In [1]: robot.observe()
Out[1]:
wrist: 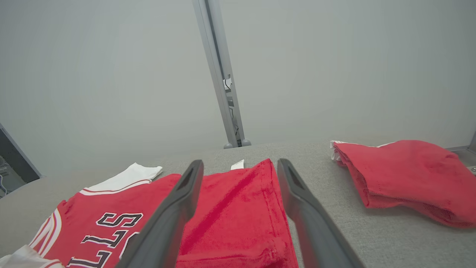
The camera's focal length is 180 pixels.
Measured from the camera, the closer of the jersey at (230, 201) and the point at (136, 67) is the jersey at (230, 201).
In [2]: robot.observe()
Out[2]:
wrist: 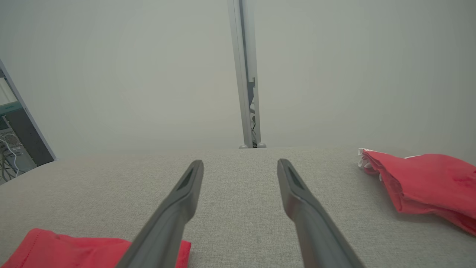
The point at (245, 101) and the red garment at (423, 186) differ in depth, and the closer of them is the red garment at (423, 186).
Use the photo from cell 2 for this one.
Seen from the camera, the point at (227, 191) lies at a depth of 31.1 centimeters.
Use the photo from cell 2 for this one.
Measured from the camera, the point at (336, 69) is 61.8 centimeters away.
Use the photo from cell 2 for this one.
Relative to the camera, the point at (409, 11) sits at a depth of 51.5 centimeters.
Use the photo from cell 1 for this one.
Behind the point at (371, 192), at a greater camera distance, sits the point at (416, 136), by 45.7 centimeters.
